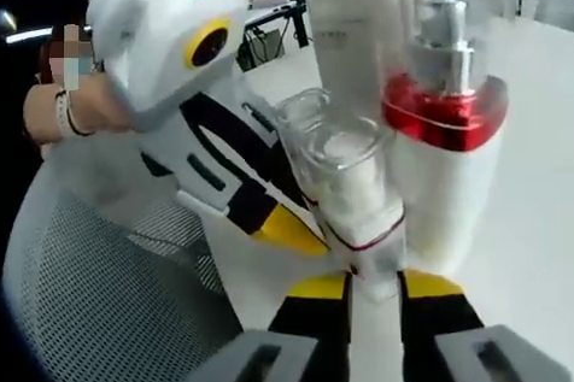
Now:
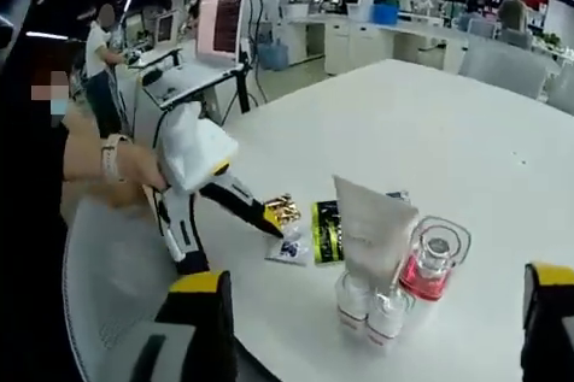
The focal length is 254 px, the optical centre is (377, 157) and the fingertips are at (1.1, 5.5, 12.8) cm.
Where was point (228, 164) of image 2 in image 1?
[225, 33]
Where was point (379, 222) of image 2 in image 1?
out of view
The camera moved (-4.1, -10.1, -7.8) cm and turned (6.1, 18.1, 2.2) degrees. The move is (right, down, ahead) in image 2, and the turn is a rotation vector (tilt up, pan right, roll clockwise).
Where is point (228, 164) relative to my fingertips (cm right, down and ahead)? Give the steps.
Same point in image 1: (225, 33)
Lens distortion: too large to triangulate
Depth ≈ 22.2 cm
Right of the camera ≈ -14.8 cm
Down from the camera ≈ 0.7 cm
Offset = (right, down, depth) - fingertips = (-14.8, 0.7, 22.2) - (1.1, 5.5, 12.8) = (-15.9, -4.8, 9.4) cm
If I closed now, would that point be between the fingertips? no
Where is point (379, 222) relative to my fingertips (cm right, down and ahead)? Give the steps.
Same point in image 1: out of view, so can't triangulate
Depth ≈ 16.2 cm
Right of the camera = (x - centre x) · depth / focal length = (379 - 377) · 16.2 / 254 = 0.1 cm
Down from the camera = (y - centre y) · depth / focal length = (222 - 157) · 16.2 / 254 = 4.1 cm
Offset = (right, down, depth) - fingertips = (0.1, 4.1, 16.2) - (1.1, 5.5, 12.8) = (-1.0, -1.4, 3.4) cm
If I closed now, would that point be between the fingertips? no
